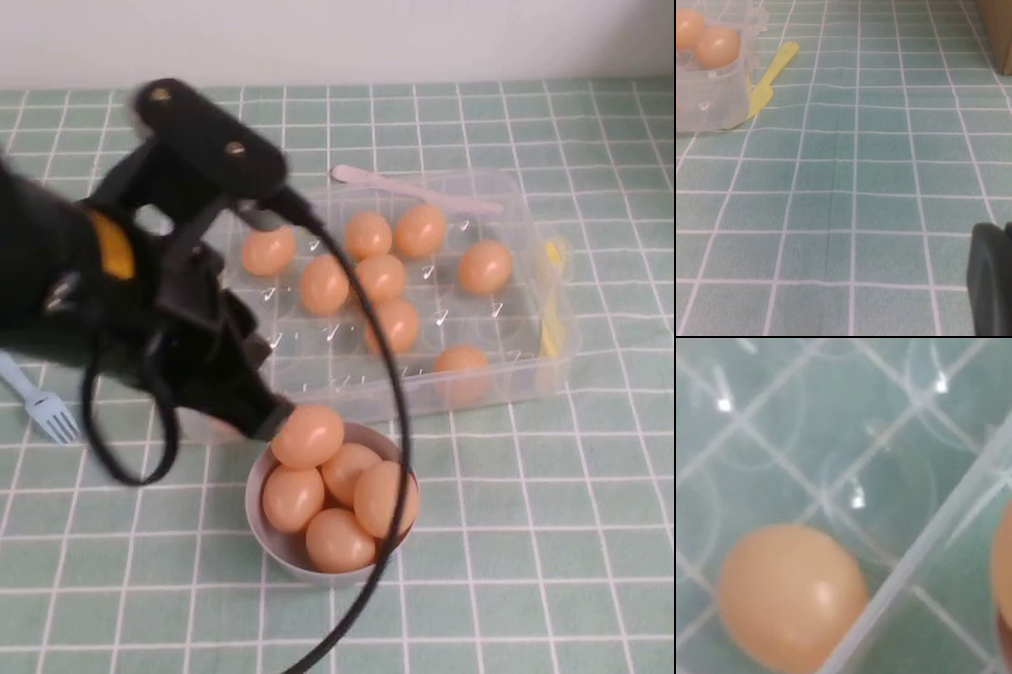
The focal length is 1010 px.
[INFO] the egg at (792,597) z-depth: 28.5 centimeters
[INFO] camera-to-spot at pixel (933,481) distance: 32.6 centimeters
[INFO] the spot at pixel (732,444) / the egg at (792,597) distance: 7.2 centimeters
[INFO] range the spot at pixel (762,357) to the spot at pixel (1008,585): 13.2 centimeters
